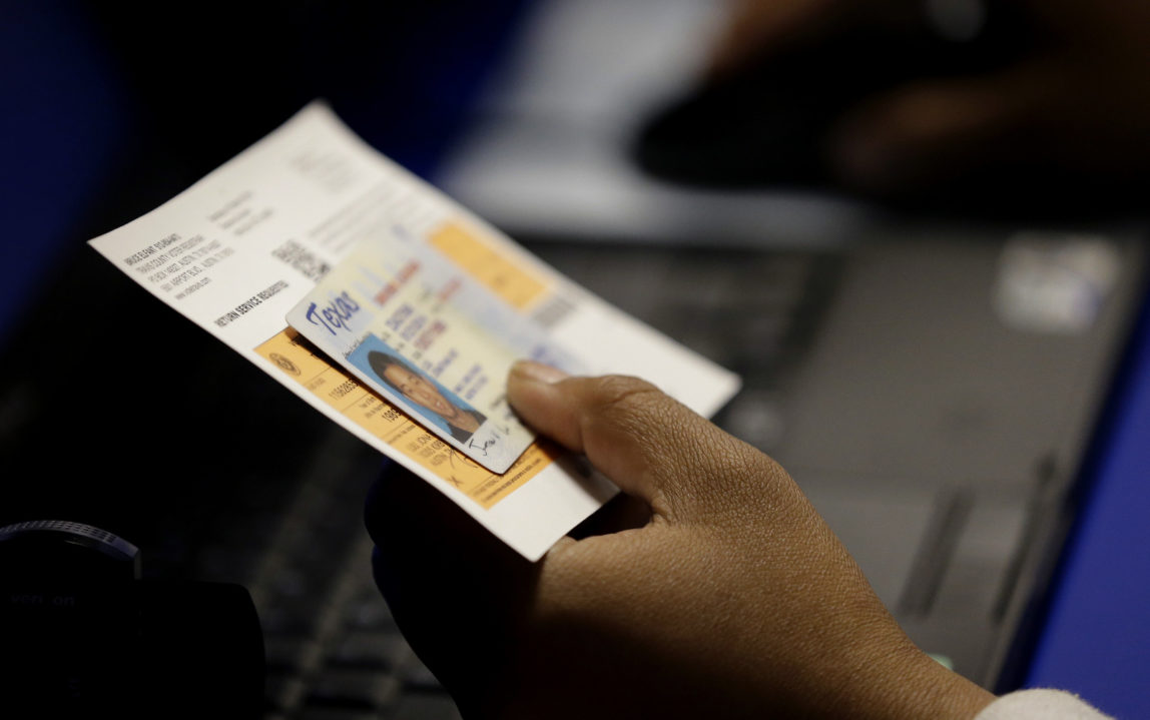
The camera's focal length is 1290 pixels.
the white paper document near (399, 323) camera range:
277 mm
